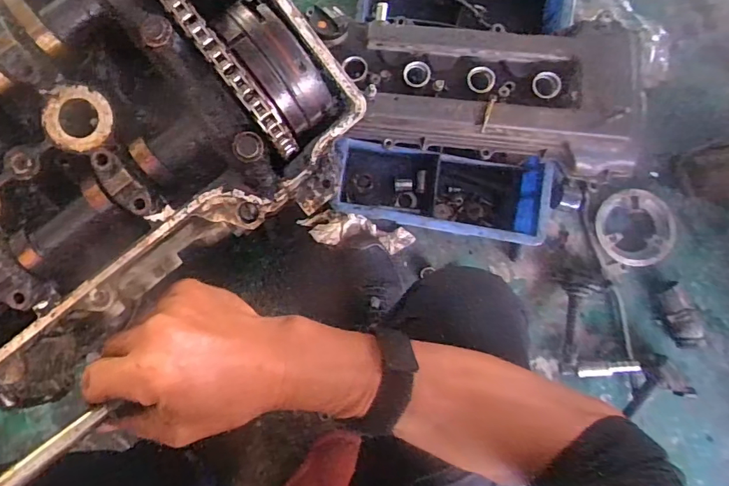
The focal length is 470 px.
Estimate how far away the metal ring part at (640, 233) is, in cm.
77.8
